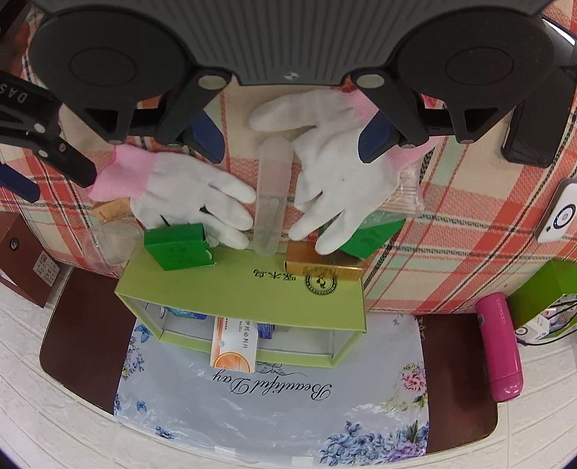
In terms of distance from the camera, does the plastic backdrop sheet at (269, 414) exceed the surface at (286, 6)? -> yes
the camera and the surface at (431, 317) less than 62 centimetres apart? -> yes
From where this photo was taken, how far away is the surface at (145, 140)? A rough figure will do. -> 21 centimetres
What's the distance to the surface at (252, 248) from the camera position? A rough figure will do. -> 30 centimetres
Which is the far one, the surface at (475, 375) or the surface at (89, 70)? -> the surface at (475, 375)
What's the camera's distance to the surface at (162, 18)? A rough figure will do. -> 4 centimetres
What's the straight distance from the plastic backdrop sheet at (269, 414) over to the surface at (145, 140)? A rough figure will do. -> 37 centimetres
